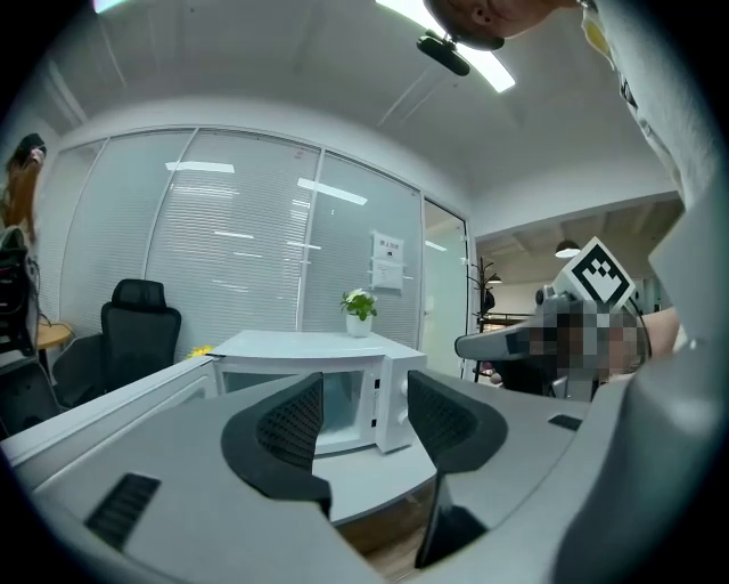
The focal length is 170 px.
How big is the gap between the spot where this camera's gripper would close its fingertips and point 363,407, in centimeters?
32.7

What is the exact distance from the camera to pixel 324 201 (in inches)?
50.17

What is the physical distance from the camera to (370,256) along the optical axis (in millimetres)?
1446

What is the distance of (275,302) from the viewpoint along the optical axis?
3.560 ft

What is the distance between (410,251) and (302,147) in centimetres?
138.9

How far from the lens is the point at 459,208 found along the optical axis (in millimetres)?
2171

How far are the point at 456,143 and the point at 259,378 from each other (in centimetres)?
370.7

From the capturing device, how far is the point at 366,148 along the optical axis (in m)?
1.49

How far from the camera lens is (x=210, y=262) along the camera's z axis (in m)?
0.90

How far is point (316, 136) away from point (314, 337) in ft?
5.77

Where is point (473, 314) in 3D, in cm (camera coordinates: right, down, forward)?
(149.8, 32.3, 210.6)

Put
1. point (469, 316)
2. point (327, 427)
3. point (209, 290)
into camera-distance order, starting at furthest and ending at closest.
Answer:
point (469, 316) > point (209, 290) > point (327, 427)

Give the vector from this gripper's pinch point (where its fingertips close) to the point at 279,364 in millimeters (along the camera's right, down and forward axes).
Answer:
(-164, 85, 181)

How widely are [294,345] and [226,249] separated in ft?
3.31

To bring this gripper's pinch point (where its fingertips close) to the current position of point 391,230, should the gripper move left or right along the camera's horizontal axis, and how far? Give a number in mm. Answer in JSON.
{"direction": "right", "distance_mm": 257}

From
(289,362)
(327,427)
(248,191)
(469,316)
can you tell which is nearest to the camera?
(289,362)

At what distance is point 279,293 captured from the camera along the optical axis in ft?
3.62

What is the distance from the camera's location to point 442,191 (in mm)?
2011

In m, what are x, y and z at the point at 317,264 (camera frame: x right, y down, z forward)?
(-0.336, -0.195, 1.232)

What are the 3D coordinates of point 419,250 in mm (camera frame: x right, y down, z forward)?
(590, -420, 1725)

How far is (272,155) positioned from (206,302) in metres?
1.21

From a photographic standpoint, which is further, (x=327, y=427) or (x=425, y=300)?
(x=425, y=300)

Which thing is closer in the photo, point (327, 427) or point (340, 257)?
point (327, 427)

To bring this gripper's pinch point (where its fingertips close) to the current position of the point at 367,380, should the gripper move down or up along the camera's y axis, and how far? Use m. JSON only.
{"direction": "down", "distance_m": 0.146}

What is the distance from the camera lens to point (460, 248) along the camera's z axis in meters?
2.18

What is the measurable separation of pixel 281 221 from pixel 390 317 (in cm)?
116.6

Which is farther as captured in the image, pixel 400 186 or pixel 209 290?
pixel 400 186
